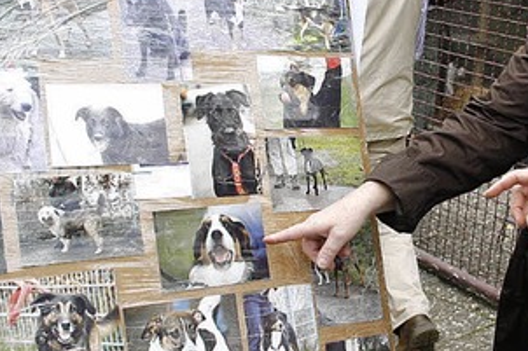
**is the black dog photo @ (210,247) thinner than 0.08 m across
(Y/N)**
N

**What's the z-distance of the photo of dog in cage @ (55,320) from the camera (metres)? Roughly is fine.**
1.4

**Camera distance of the black dog photo @ (210,247) (metres)? Roughly is fine.**
1.5

